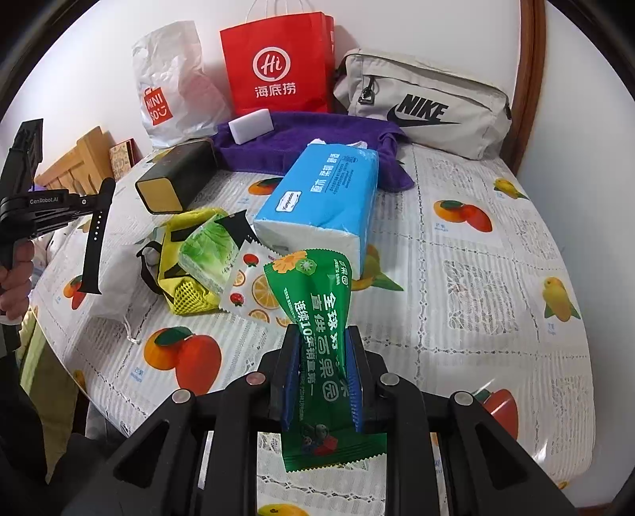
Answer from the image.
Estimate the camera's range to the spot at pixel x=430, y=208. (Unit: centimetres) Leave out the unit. 27.8
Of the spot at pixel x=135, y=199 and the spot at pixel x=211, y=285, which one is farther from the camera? spot at pixel x=135, y=199
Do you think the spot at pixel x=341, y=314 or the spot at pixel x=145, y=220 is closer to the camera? spot at pixel x=341, y=314
